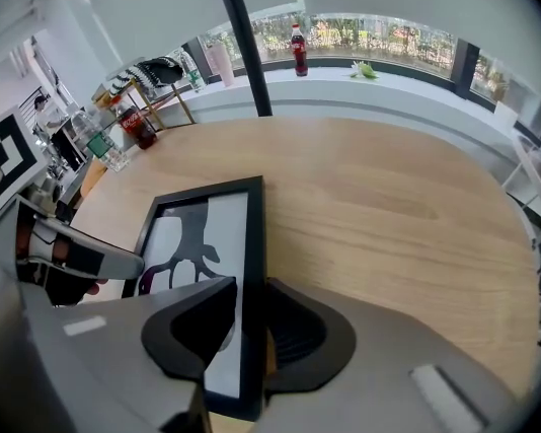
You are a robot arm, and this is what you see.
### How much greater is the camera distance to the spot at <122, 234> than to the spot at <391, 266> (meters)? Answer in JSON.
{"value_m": 0.068}

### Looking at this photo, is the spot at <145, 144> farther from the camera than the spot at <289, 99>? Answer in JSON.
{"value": false}

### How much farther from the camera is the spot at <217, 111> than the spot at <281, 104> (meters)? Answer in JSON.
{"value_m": 0.153}

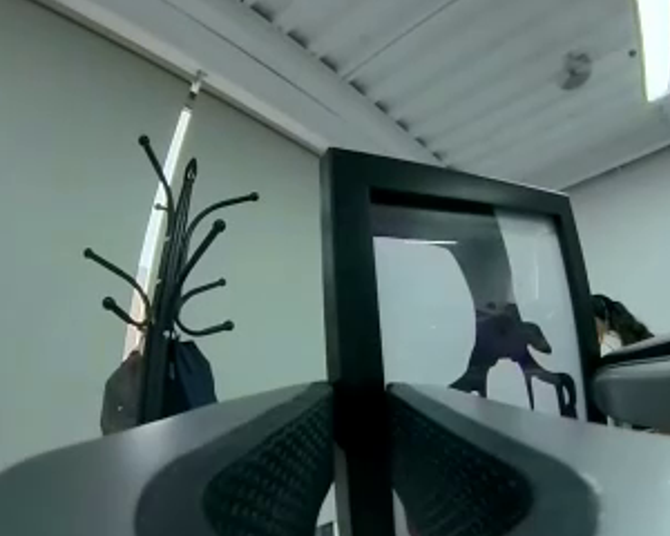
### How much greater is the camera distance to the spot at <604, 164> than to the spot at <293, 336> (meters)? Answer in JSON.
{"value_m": 0.704}

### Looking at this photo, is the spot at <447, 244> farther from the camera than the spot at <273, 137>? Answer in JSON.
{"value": false}

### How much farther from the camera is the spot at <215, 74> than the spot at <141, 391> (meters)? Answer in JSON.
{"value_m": 0.751}

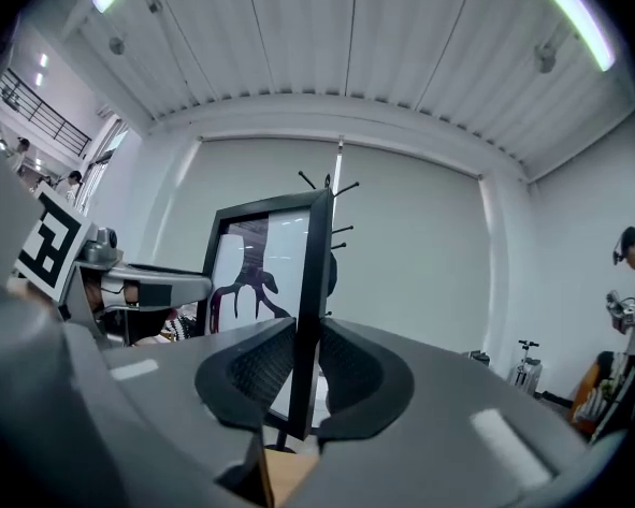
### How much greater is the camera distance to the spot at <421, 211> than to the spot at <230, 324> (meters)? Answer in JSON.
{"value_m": 1.126}

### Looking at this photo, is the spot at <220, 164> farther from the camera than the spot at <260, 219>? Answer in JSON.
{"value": true}

